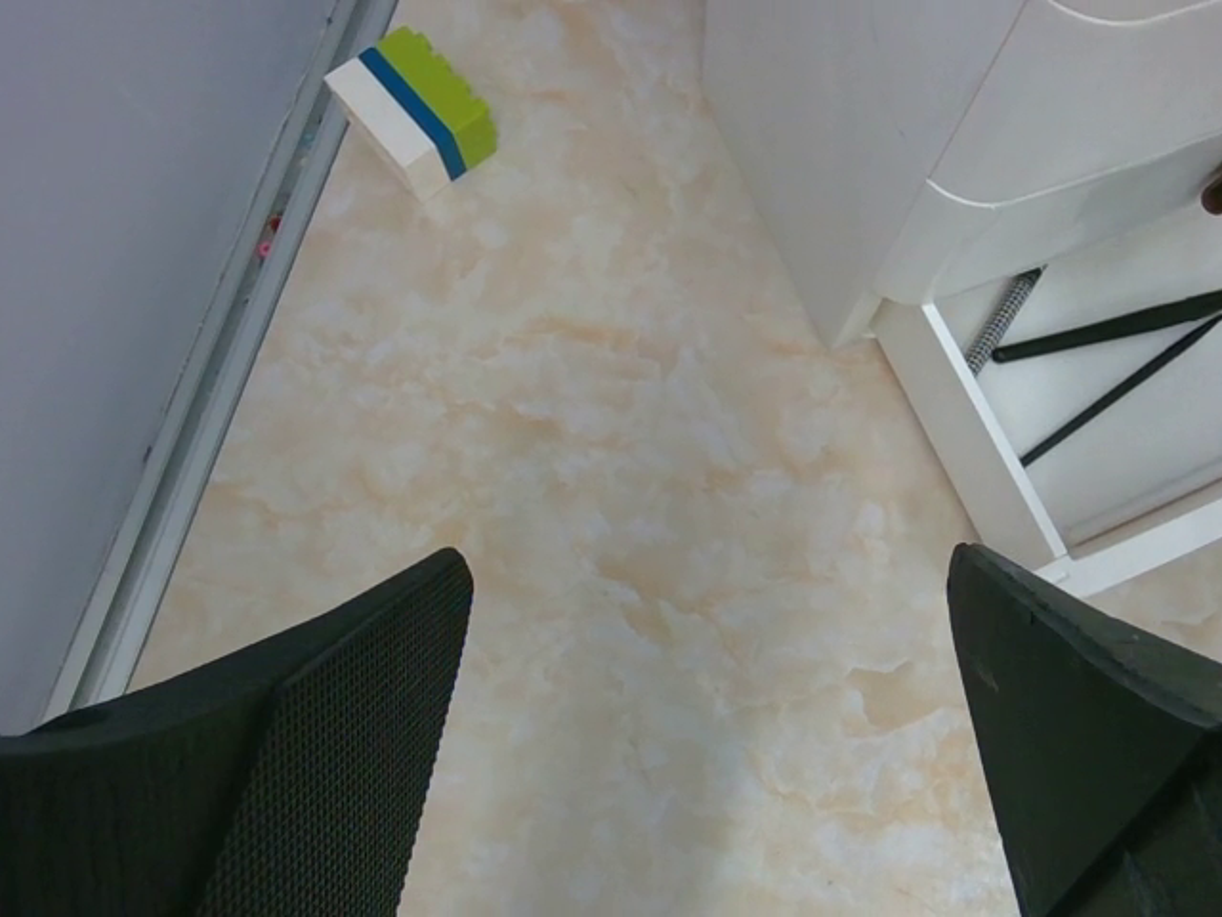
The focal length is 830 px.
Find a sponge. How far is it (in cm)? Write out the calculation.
Location: (417, 109)
Edge pixels: (375, 144), (456, 75)
Size in pixels = √((456 - 375)² + (144 - 75)²) = 106 px
True size ≈ 5.2 cm
Distance = focal length × true size / size in pixels = 830 × 5.2 / 106 = 40.7 cm
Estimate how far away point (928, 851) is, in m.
0.35
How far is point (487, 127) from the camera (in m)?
0.40
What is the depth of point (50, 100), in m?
0.32
